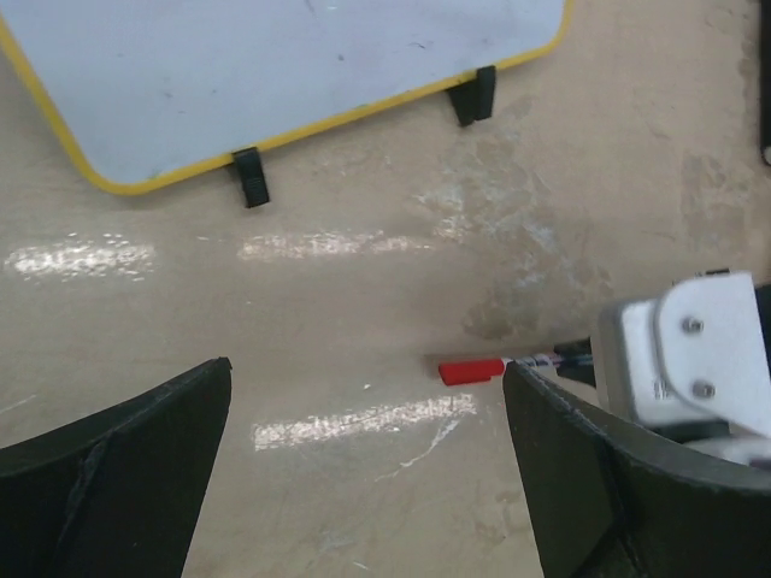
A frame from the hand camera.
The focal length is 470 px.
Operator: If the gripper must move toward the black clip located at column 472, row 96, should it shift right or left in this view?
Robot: right
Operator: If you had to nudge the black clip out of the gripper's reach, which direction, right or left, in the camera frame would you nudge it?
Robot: right
